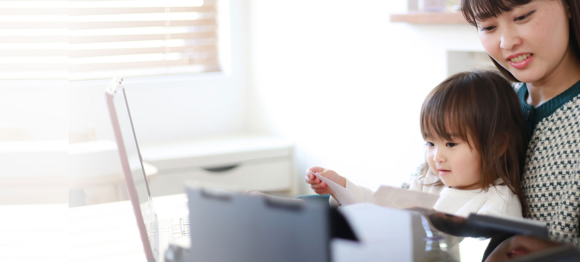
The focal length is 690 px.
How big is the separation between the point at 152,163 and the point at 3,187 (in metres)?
1.64

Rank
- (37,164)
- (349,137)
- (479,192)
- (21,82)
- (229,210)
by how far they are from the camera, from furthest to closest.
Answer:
(37,164) > (21,82) > (349,137) > (479,192) > (229,210)

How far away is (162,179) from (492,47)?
178cm

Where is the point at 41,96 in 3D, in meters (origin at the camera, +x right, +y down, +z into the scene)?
(-1.13, -0.16, 3.14)

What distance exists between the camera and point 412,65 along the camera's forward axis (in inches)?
85.3

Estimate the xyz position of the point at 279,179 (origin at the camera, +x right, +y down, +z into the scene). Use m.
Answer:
(-0.04, 0.20, 2.86)

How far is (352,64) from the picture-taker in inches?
98.9

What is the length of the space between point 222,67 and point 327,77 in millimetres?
695

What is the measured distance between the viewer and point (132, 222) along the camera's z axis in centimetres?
82

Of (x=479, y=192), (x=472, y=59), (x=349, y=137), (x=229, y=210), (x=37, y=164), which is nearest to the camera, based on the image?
(x=229, y=210)

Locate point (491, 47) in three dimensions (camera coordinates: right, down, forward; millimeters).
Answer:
(310, -129, 1053)

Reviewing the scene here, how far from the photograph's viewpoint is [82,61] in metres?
2.86

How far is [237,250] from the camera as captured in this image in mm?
469

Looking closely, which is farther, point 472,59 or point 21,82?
point 21,82

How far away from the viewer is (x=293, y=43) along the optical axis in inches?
112

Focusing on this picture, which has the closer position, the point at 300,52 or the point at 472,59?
the point at 472,59

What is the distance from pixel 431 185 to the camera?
1.18 metres

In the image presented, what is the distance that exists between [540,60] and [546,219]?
0.23 metres

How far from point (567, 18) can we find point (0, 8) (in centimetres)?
260

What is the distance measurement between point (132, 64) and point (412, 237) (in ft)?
8.23

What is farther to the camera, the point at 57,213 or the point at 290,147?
the point at 57,213

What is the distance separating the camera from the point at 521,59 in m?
1.02

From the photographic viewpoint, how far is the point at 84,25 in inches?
111
